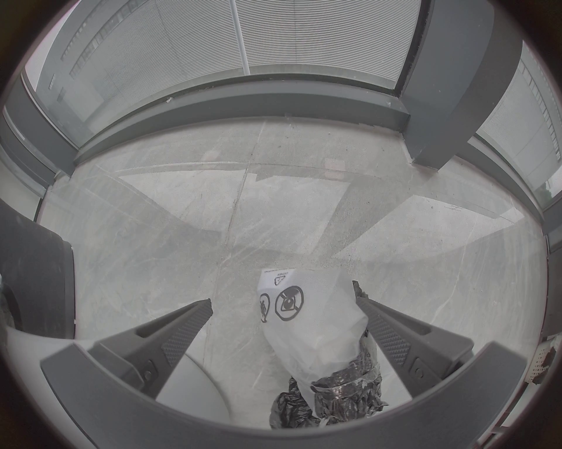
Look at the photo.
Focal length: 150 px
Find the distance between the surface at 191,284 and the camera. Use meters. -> 0.157
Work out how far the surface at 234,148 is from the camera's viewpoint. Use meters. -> 0.220
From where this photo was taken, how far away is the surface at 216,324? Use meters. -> 0.141
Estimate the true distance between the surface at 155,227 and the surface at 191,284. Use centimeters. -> 10.8
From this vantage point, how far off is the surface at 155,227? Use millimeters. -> 186
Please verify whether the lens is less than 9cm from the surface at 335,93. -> No
